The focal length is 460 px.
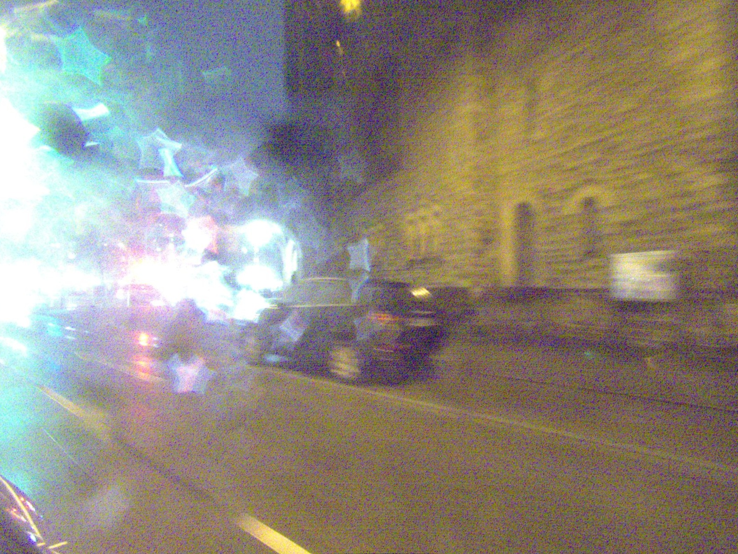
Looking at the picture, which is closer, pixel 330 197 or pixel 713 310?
pixel 713 310

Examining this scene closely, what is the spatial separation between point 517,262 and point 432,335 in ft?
26.1

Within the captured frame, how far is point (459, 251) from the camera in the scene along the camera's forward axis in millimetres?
14464

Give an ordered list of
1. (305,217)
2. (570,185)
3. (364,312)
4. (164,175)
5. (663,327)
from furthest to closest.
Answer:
1. (305,217)
2. (164,175)
3. (570,185)
4. (663,327)
5. (364,312)

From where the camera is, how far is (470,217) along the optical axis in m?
14.0

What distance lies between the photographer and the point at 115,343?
12.9 meters

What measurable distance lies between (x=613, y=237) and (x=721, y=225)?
232 centimetres

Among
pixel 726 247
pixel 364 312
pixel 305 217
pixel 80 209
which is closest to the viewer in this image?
pixel 364 312

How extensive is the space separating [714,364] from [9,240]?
87304 millimetres

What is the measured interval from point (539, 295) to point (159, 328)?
44.7ft

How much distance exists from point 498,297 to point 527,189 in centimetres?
357

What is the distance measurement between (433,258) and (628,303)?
7319 mm

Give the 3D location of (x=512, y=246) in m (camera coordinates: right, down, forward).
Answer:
(4.42, -0.92, 13.99)

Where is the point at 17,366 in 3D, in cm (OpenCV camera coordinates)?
(-666, 164, 900)

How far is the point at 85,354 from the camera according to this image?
10718mm

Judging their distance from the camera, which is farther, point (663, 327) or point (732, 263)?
point (663, 327)

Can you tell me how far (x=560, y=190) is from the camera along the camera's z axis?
38.5 feet

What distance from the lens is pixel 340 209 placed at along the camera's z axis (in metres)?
26.6

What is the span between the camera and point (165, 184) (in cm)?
2425

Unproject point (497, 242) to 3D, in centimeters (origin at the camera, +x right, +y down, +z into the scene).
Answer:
(402, -105, 1419)

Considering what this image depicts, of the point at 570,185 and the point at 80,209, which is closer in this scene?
the point at 570,185

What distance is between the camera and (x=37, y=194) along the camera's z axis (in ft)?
232

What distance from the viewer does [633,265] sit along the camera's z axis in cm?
942
